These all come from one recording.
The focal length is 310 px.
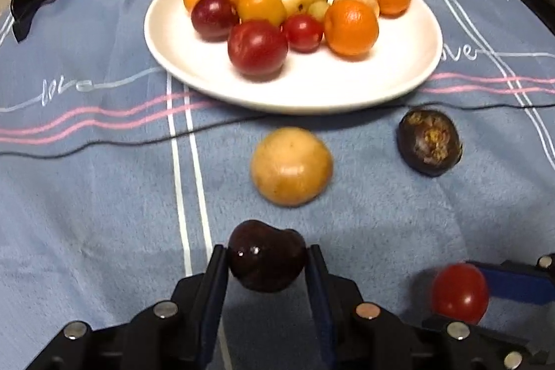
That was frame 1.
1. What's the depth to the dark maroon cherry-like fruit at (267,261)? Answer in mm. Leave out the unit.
109
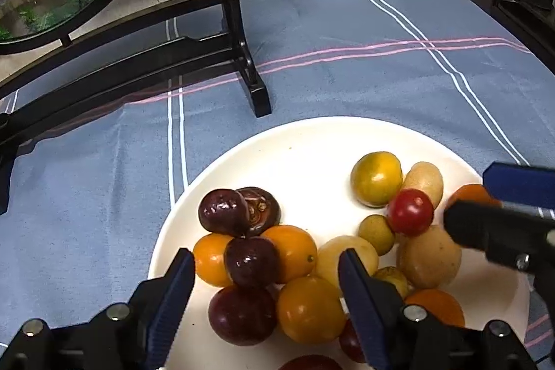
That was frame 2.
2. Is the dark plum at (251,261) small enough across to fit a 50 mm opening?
Yep.
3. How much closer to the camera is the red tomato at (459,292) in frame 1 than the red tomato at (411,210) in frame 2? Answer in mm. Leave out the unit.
63
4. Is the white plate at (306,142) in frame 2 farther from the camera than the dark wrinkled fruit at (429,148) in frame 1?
Yep.
